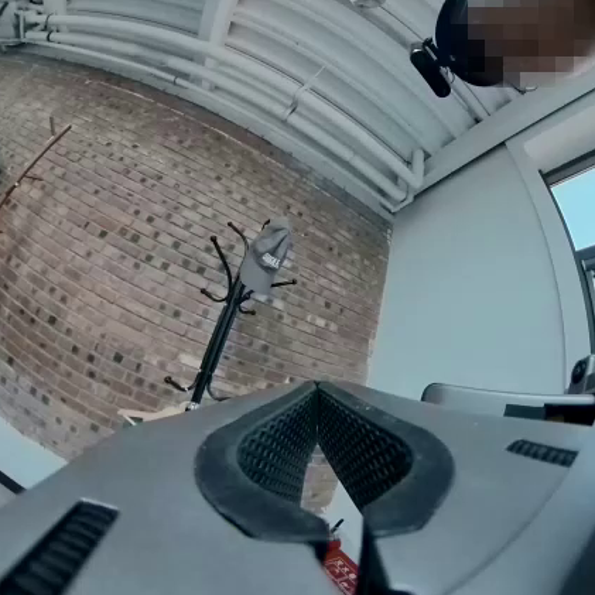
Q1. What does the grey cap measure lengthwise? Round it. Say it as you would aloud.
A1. ten inches

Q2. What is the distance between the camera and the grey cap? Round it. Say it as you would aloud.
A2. twenty-six inches

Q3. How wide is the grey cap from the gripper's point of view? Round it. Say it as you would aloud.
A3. five inches

